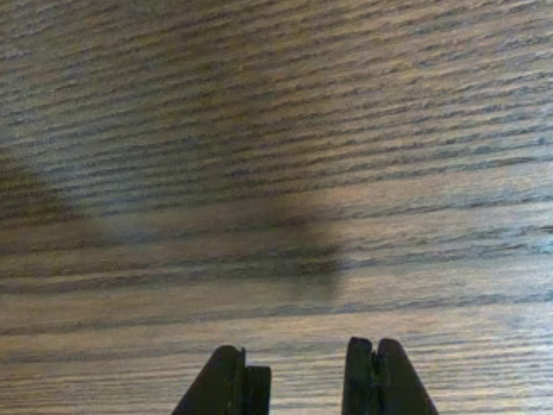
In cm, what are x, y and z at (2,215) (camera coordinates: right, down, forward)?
(-6.5, 0.2, 13.0)

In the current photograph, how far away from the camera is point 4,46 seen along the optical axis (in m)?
0.116

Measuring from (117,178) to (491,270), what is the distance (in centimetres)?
8.0

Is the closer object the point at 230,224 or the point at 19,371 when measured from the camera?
the point at 230,224

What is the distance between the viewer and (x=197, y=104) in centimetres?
11.1

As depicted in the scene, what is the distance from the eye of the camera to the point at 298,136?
0.108 metres

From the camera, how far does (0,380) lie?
0.493 ft

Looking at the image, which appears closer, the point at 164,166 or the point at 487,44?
the point at 487,44

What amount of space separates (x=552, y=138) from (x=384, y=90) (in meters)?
0.030

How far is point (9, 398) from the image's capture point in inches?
6.00

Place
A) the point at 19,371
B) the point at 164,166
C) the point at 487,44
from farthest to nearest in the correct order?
the point at 19,371 → the point at 164,166 → the point at 487,44

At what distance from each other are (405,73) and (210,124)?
1.56 inches

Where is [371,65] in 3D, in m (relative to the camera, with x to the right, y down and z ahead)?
(0.017, -0.026, 0.100)

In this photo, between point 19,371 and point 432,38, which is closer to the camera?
point 432,38

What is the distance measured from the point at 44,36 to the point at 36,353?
8.1 centimetres

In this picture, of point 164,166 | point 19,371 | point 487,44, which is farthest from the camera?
point 19,371

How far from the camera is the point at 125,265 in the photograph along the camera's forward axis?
0.417 ft

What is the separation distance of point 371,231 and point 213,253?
0.113 ft

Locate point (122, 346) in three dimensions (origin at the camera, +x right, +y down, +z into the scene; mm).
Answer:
(-38, 34, 136)

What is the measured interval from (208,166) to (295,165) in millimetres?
18

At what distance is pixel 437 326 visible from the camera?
115 millimetres

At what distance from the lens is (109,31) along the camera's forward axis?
110mm

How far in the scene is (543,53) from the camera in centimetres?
9.2
